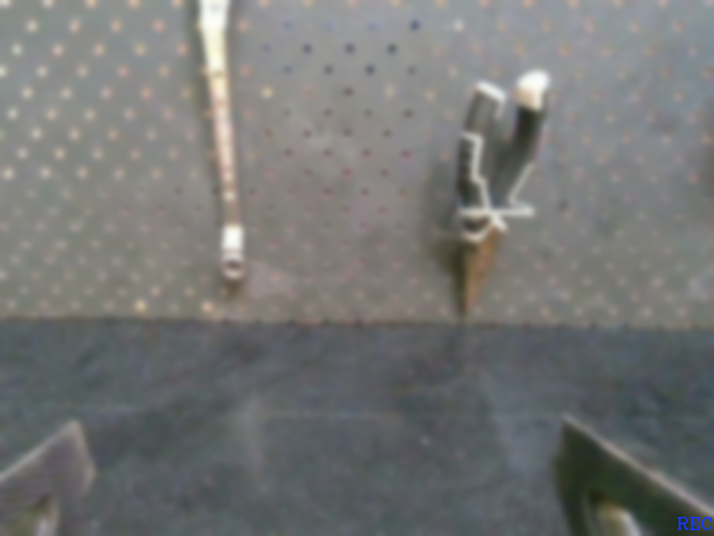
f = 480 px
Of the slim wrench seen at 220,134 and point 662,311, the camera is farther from point 662,311.
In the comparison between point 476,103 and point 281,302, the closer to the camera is point 476,103.
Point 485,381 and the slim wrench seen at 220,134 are 0.237 m apart.
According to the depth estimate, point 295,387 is 0.314 m from the camera.
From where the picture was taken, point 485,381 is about 0.330 m away.
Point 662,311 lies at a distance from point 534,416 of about 0.157 m.
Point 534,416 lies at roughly 0.307 m from the camera.
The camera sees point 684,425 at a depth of 0.309 m.
